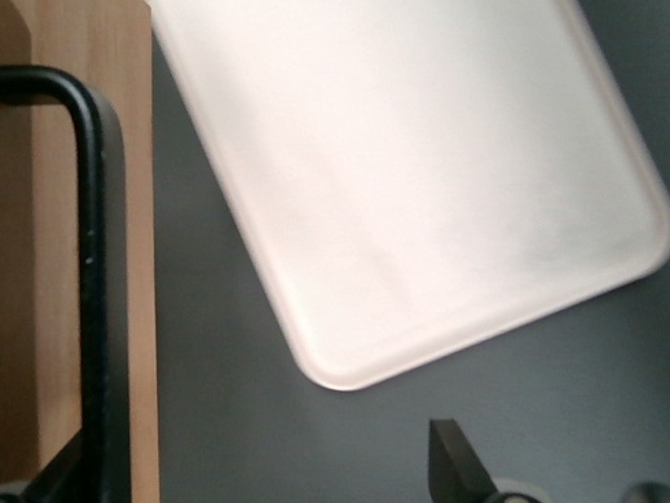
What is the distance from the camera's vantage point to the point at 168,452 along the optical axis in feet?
1.344

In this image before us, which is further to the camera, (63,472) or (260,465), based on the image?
(260,465)

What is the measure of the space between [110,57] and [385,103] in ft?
0.736

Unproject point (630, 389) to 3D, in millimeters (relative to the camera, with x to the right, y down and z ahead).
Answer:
(203, 95, 377)

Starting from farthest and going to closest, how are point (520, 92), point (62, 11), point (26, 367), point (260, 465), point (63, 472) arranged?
point (260, 465)
point (520, 92)
point (62, 11)
point (26, 367)
point (63, 472)

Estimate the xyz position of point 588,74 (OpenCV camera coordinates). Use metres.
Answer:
(0.174, -0.122, 0.373)

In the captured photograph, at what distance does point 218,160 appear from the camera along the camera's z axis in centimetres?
39.7

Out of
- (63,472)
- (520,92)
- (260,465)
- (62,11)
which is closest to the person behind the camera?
(63,472)

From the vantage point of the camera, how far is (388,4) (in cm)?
38.3

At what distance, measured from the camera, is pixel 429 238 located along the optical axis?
38.5 cm

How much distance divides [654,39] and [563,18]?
0.061 m

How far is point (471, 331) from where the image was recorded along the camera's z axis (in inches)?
15.12

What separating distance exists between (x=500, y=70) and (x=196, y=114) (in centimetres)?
22.4

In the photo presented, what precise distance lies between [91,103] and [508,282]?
31.8 centimetres

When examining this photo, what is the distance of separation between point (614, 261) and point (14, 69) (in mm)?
370

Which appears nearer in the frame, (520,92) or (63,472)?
(63,472)

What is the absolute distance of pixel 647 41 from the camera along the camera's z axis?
37.0 centimetres

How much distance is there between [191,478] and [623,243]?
1.184ft

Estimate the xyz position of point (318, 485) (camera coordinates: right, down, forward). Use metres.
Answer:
(-0.013, 0.176, 0.398)

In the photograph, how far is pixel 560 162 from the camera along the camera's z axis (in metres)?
0.376

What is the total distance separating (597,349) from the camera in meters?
0.378

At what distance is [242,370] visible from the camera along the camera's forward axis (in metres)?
0.402

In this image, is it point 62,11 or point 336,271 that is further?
point 336,271
